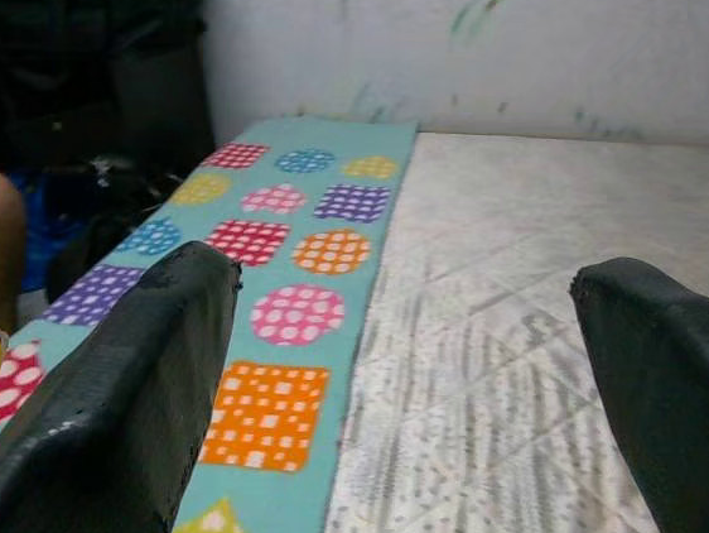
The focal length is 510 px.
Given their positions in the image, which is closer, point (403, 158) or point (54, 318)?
point (54, 318)

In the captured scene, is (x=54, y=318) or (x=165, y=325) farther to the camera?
(x=54, y=318)

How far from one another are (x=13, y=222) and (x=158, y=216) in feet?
0.72

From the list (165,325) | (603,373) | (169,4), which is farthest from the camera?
(169,4)

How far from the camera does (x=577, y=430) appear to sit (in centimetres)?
52.8

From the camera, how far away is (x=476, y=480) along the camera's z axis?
19.15 inches

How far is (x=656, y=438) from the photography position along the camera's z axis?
7.7cm

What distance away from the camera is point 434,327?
2.183ft

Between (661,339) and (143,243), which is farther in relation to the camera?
(143,243)

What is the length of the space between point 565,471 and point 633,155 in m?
0.88

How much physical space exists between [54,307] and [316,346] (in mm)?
381

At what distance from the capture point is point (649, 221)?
879 mm

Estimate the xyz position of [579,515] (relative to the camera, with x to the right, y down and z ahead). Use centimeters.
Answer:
(19.7, 21.8, 45.5)

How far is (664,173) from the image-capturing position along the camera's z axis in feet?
3.42

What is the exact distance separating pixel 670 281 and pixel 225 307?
0.08 metres

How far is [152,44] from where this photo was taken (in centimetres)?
99.3

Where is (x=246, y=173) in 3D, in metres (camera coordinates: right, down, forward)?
(-0.221, -0.191, 1.056)

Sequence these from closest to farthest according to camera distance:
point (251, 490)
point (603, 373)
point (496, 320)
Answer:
1. point (603, 373)
2. point (251, 490)
3. point (496, 320)

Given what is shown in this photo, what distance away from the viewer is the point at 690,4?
1.04 m

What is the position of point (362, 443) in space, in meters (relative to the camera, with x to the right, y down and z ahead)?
(0.008, 0.177, 0.523)

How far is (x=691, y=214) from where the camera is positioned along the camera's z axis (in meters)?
0.90

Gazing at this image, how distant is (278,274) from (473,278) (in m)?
0.29
